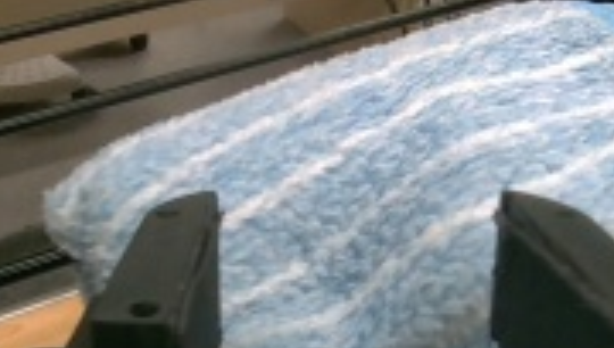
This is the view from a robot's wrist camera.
Prompt: Given the surface at x=138, y=264 and the surface at x=230, y=155, return the one closer to the camera.
Response: surface at x=138, y=264

Prompt: Determine whether the surface at x=291, y=319 is positioned at a distance of less than 20 cm from the camera. Return a boolean.
Response: true

Prompt: which one is more distant the surface at x=175, y=284 or the surface at x=209, y=158
Response: surface at x=209, y=158

